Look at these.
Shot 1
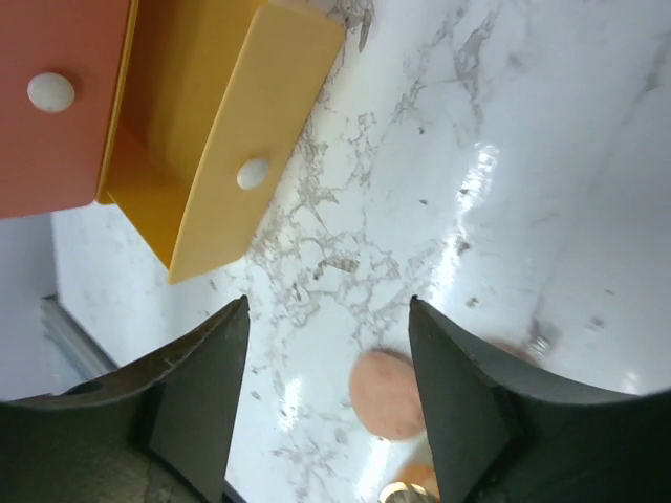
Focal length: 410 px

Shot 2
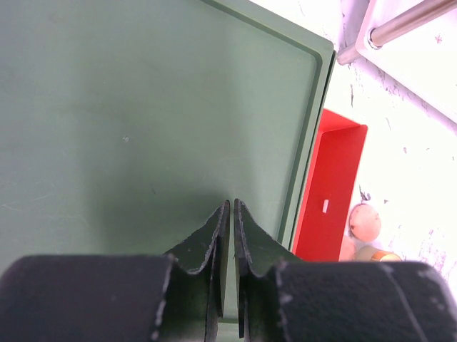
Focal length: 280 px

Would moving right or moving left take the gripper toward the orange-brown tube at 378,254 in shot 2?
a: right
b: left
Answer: a: right
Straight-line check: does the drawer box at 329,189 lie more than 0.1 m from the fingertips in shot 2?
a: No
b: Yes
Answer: b: Yes
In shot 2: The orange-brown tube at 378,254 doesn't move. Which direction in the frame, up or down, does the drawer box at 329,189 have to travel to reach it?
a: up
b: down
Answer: b: down
